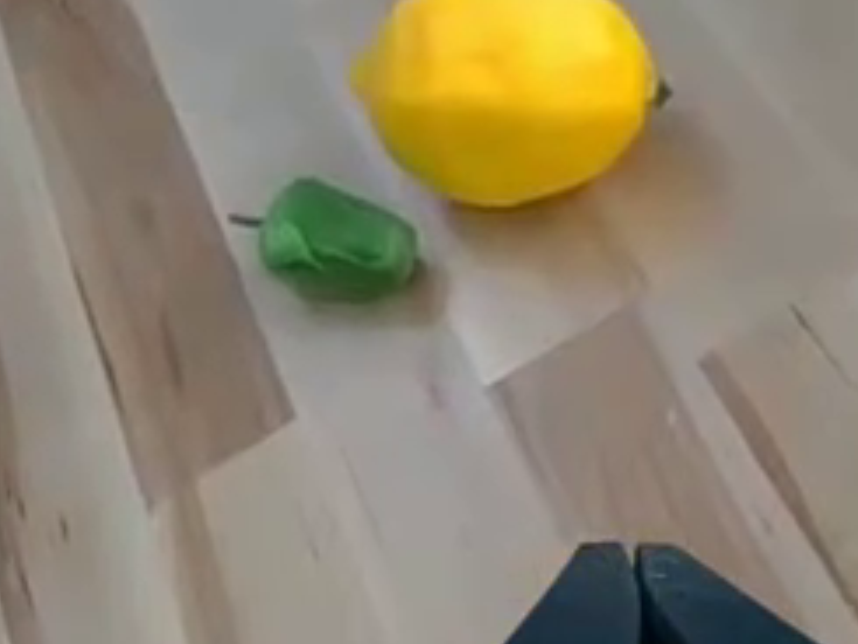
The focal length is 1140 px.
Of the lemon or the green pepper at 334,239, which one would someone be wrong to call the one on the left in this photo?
The lemon.
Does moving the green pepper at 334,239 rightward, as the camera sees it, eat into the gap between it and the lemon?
Yes.
